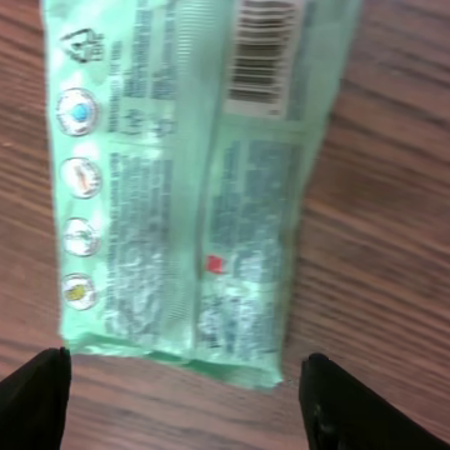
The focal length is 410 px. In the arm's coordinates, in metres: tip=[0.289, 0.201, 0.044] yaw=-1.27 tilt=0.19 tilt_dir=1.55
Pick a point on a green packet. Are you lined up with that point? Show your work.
Green packet: pixel (178, 201)
Where the gripper would land: (210, 278)
Error right in the picture ≈ -0.011 m
Error up in the picture ≈ 0.026 m
Picture right, in the arm's axes = (cos(yaw), sin(yaw)) = (cos(-1.27), sin(-1.27)) = (0.296, -0.955)
Picture up, in the arm's axes = (-sin(yaw), cos(yaw)) = (0.955, 0.296)
Move = error right × picture right + error up × picture up = -0.011 × (0.296, -0.955) + 0.026 × (0.955, 0.296) = (0.022, 0.018) m
Target = tip + move = (0.289, 0.201) + (0.022, 0.018) = (0.311, 0.219) m
Length of the move = √(0.022² + 0.018²) = 0.028 m
Lined up (within 0.02 m)? 0.028 ≥ 0.02, so no
